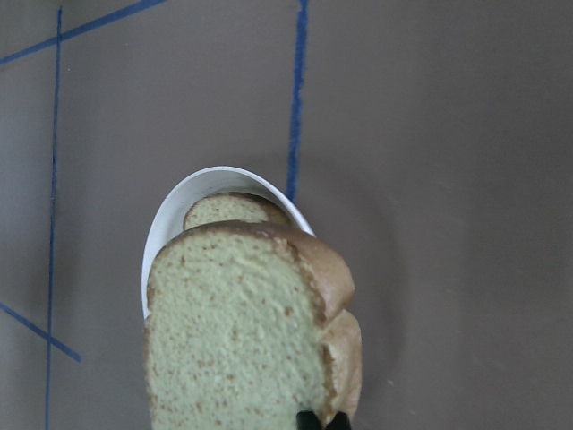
Is pixel (257, 98) nearer the camera than pixel (483, 215), or is it the reverse?
pixel (483, 215)
Depth estimate for pixel (26, 27), please. Report lengths in cm.
61.4
Does the camera see pixel (218, 150) at a greater distance than pixel (470, 210)? (Y/N)
Y
Q: distance between pixel (501, 124) and pixel (26, 27) (cm)?
68.1
In terms of depth, which comes first from the camera: pixel (377, 247) or pixel (501, 124)?
pixel (501, 124)
